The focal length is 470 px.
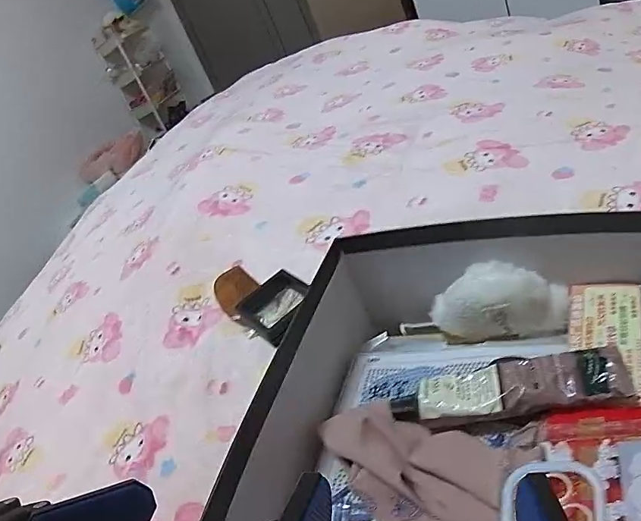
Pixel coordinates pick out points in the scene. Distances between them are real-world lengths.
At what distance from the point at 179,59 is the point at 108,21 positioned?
0.59 meters

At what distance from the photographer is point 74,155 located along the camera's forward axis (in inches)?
85.89

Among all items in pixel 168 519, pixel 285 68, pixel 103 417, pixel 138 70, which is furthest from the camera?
pixel 138 70

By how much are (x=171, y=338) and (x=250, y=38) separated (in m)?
2.63

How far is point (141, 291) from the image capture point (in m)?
0.62

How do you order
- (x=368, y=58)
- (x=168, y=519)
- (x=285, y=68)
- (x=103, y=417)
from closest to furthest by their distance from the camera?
(x=168, y=519)
(x=103, y=417)
(x=368, y=58)
(x=285, y=68)

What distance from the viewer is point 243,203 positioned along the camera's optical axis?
686mm

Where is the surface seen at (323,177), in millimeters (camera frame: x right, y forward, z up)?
(1, 679, 122)

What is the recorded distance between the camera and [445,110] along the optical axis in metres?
0.72

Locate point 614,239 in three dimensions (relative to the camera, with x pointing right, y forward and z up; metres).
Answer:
(0.193, 0.270, 0.022)

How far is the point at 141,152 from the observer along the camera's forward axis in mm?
2220

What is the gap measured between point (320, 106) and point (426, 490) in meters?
0.86

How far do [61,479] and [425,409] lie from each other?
0.38 metres

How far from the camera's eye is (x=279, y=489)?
0.832 ft

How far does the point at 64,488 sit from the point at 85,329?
27.9 centimetres

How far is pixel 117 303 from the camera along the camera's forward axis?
2.060 feet

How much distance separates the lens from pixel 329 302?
341 mm

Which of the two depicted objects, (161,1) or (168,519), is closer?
(168,519)

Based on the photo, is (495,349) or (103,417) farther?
(103,417)

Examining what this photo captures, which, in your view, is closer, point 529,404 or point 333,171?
point 529,404

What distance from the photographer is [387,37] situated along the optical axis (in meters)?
1.17

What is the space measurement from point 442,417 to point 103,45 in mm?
2766

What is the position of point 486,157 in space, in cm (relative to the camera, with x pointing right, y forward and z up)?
(20.5, 56.7, 13.9)
